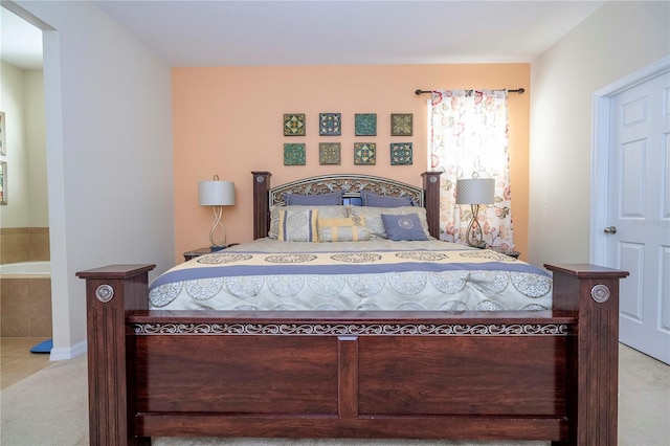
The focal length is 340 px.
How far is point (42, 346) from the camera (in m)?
2.77
